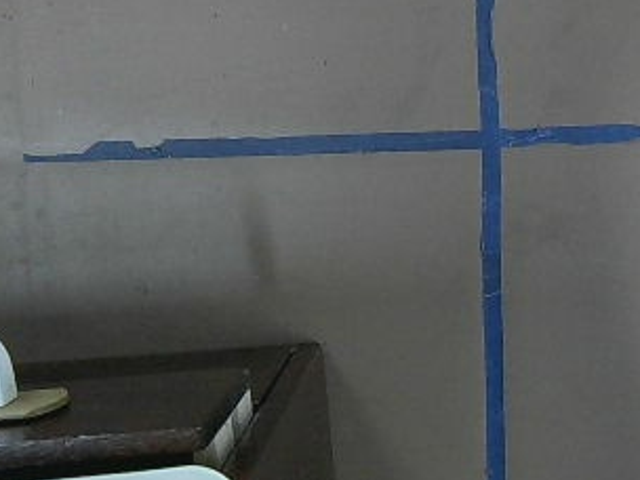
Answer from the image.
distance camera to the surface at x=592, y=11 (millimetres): 495
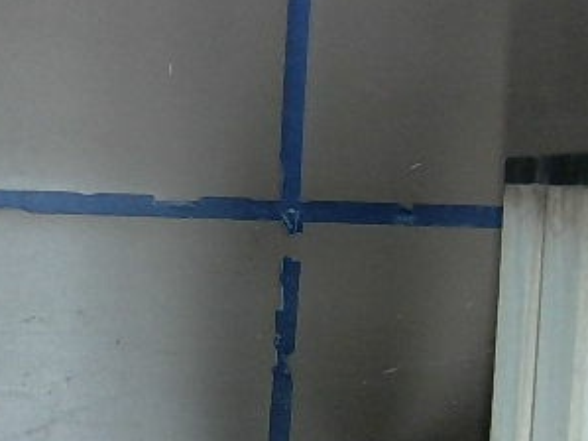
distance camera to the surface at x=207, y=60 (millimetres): 416
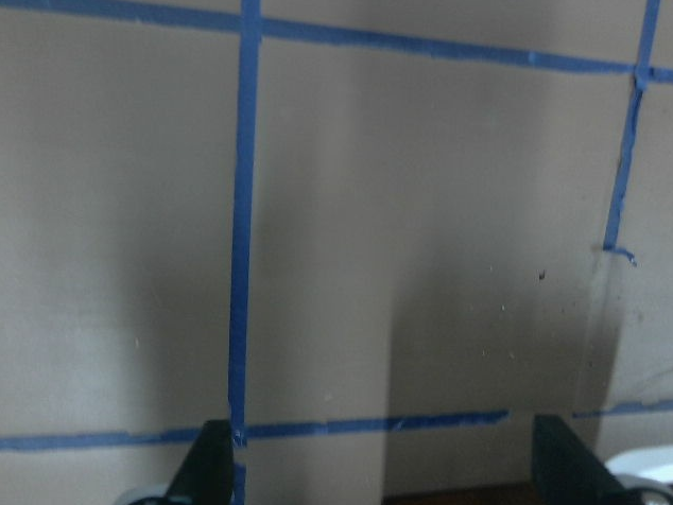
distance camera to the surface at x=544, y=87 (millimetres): 298
